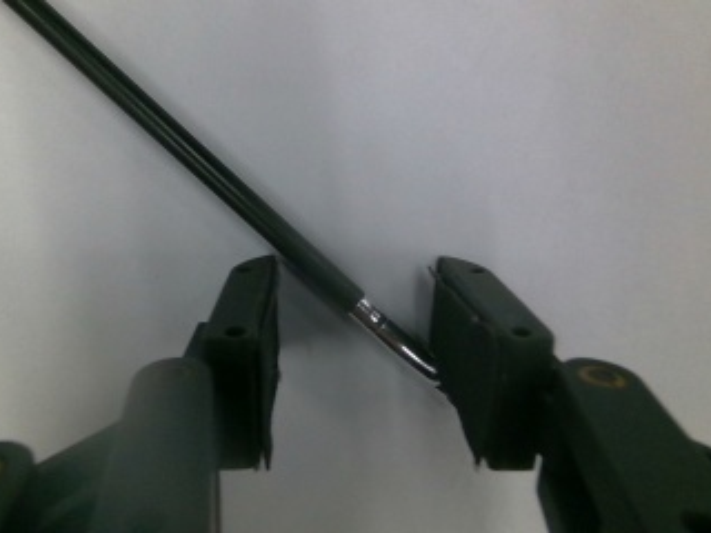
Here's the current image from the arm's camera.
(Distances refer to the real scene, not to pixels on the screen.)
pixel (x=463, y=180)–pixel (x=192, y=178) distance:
2.3 in
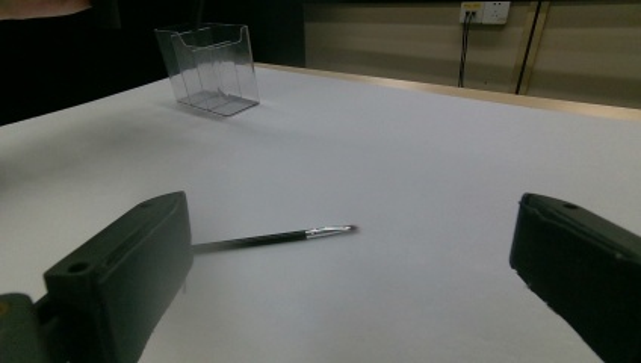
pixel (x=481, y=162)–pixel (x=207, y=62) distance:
12.6 in
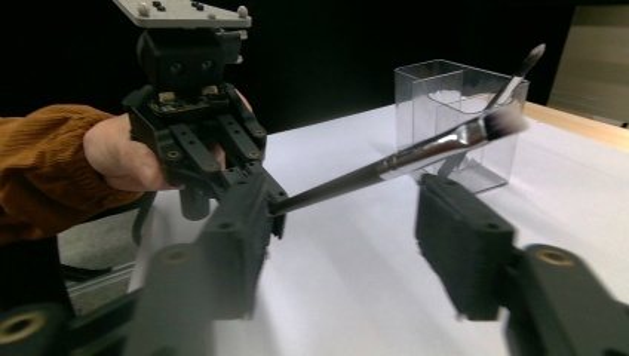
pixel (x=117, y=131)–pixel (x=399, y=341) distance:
9.1 in
